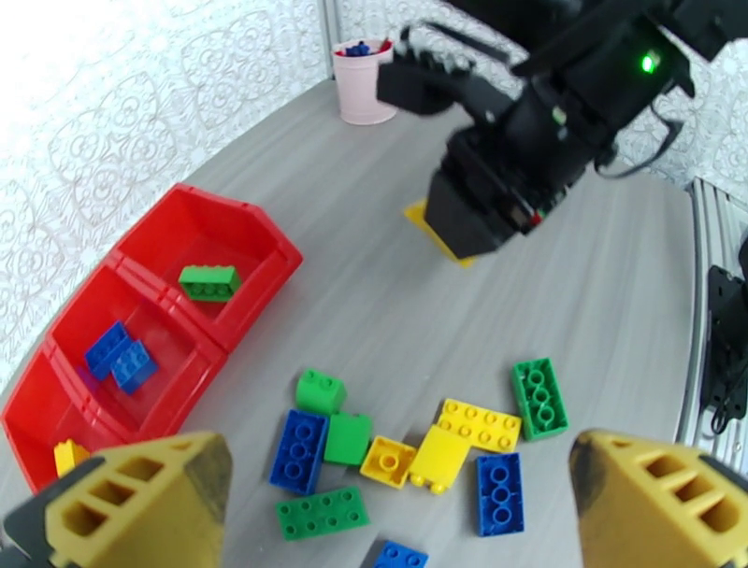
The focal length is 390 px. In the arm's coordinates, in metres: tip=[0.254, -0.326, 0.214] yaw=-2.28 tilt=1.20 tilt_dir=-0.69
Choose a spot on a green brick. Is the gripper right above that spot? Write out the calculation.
Green brick: at (333, 511)
Where the gripper would land: (408, 522)
Gap right in the picture ≈ -0.053 m
Gap up in the picture ≈ 0.006 m
Picture right, in the arm's axes = (cos(yaw), sin(yaw)) = (cos(-2.28), sin(-2.28)) = (-0.651, -0.759)
Picture up, in the arm's axes = (-sin(yaw), cos(yaw)) = (0.759, -0.651)
Move = gap right × picture right + gap up × picture up = -0.053 × (-0.651, -0.759) + 0.006 × (0.759, -0.651) = (0.039, 0.036) m
Goal = tip + move = (0.254, -0.326) + (0.039, 0.036) = (0.293, -0.290) m
Distance to move = √(0.039² + 0.036²) = 0.053 m
Lined up (within 0.02 m)? 0.053 ≥ 0.02, so no
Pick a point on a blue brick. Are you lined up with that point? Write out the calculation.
Blue brick: at (297, 464)
Where the gripper would land: (408, 522)
Gap right in the picture ≈ -0.081 m
Gap up in the picture ≈ 0.042 m
Picture right, in the arm's axes = (cos(yaw), sin(yaw)) = (cos(-2.28), sin(-2.28)) = (-0.651, -0.759)
Picture up, in the arm's axes = (-sin(yaw), cos(yaw)) = (0.759, -0.651)
Move = gap right × picture right + gap up × picture up = -0.081 × (-0.651, -0.759) + 0.042 × (0.759, -0.651) = (0.085, 0.034) m
Goal = tip + move = (0.254, -0.326) + (0.085, 0.034) = (0.339, -0.292) m
Distance to move = √(0.085² + 0.034²) = 0.092 m
Lined up (within 0.02 m)? 0.092 ≥ 0.02, so no
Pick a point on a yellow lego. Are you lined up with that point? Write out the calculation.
Yellow lego: at (489, 431)
Where the gripper would land: (408, 522)
Gap right in the picture ≈ 0.065 m
Gap up in the picture ≈ 0.069 m
Picture right, in the arm's axes = (cos(yaw), sin(yaw)) = (cos(-2.28), sin(-2.28)) = (-0.651, -0.759)
Picture up, in the arm's axes = (-sin(yaw), cos(yaw)) = (0.759, -0.651)
Move = gap right × picture right + gap up × picture up = 0.065 × (-0.651, -0.759) + 0.069 × (0.759, -0.651) = (0.010, -0.094) m
Goal = tip + move = (0.254, -0.326) + (0.010, -0.094) = (0.264, -0.420) m
Distance to move = √(0.010² + (-0.094)²) = 0.095 m
Lined up (within 0.02 m)? 0.095 ≥ 0.02, so no
